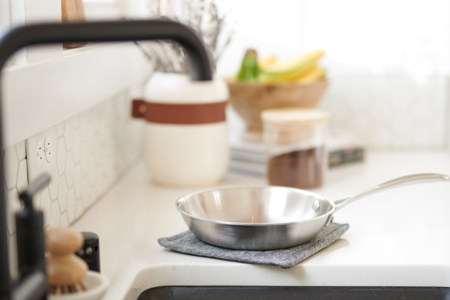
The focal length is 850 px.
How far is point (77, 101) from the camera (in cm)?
148.6
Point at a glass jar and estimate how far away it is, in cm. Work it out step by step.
Position in the image: (296, 146)
Endpoints: (291, 108), (300, 188)
Apparent size = sqrt((300 - 291)**2 + (188 - 108)**2) = 81 px
True size ~ 16.7 cm
Distance = focal length * true size / apparent size = 850 * 16.7 / 81 = 175.2 cm
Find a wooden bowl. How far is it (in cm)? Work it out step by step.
Position in the image: (270, 99)
Endpoints: (234, 108), (326, 88)
Apparent size = sqrt((326 - 234)**2 + (108 - 88)**2) = 94 px
True size ~ 21.4 cm
Distance = focal length * true size / apparent size = 850 * 21.4 / 94 = 193.5 cm
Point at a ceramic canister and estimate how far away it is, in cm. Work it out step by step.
Position in the image: (184, 129)
Endpoints: (174, 74), (194, 185)
Apparent size = sqrt((194 - 174)**2 + (185 - 74)**2) = 113 px
True size ~ 22.9 cm
Distance = focal length * true size / apparent size = 850 * 22.9 / 113 = 172.3 cm
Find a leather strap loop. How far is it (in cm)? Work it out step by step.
Position in the image: (179, 112)
Endpoints: (132, 110), (224, 114)
Apparent size = sqrt((224 - 132)**2 + (114 - 110)**2) = 92 px
True size ~ 18.5 cm
Distance = focal length * true size / apparent size = 850 * 18.5 / 92 = 170.9 cm
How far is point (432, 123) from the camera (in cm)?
217.6
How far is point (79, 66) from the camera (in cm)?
149.7
